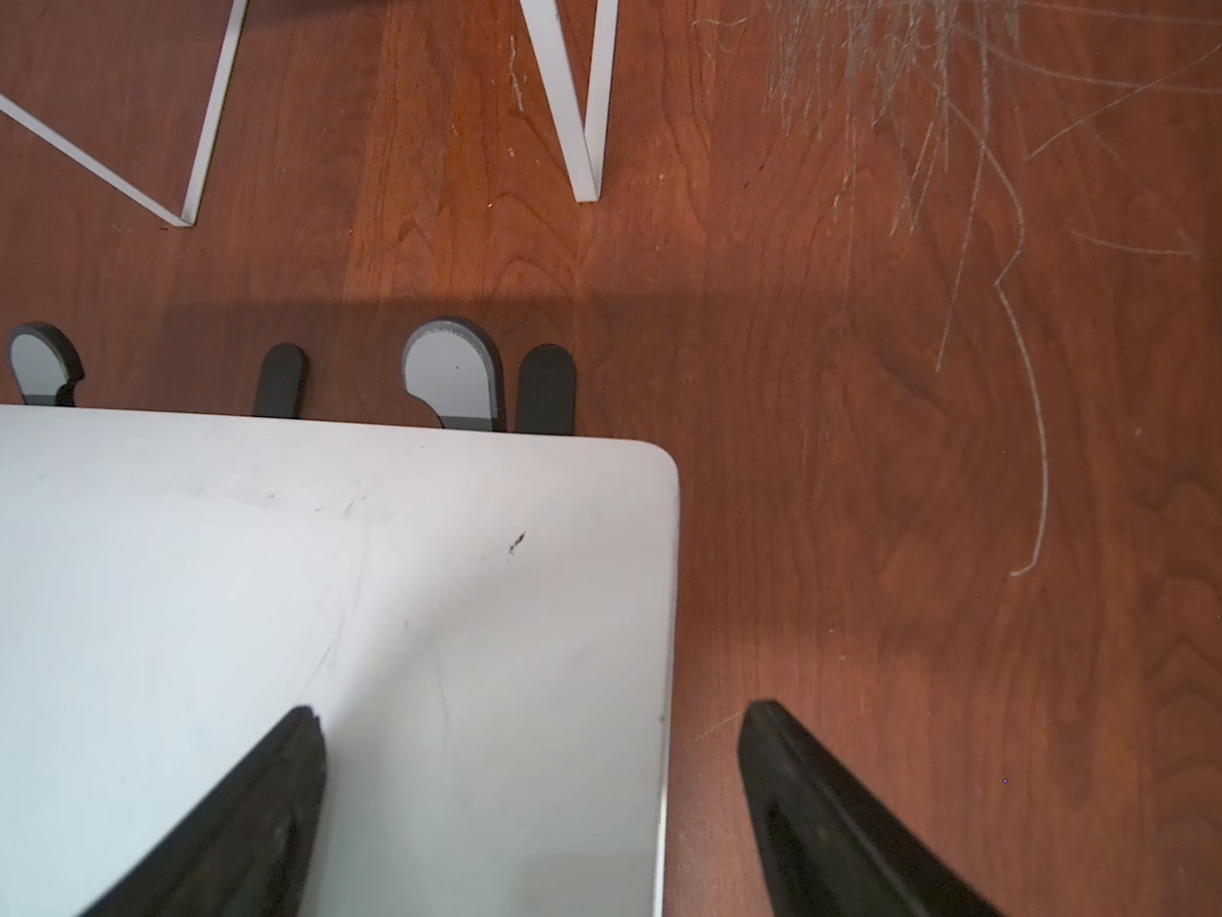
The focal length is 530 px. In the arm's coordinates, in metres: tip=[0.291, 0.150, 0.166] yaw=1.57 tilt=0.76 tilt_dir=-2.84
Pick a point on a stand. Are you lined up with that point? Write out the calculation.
Stand: pixel (453, 369)
Spot straight below the gripper: (548, 734)
Error right in the picture ≈ -0.038 m
Error up in the picture ≈ 0.083 m
Picture right, in the arm's axes = (cos(yaw), sin(yaw)) = (cos(1.57), sin(1.57)) = (0.001, 1.000)
Picture up, in the arm's axes = (-sin(yaw), cos(yaw)) = (-1.000, 0.001)
Move = error right × picture right + error up × picture up = -0.038 × (0.001, 1.000) + 0.083 × (-1.000, 0.001) = (-0.083, -0.038) m
Target = tip + move = (0.291, 0.150) + (-0.083, -0.038) = (0.208, 0.112) m
Distance to move = √((-0.083)² + (-0.038)²) = 0.091 m
Lined up (within 0.02 m)? 0.091 ≥ 0.02, so no
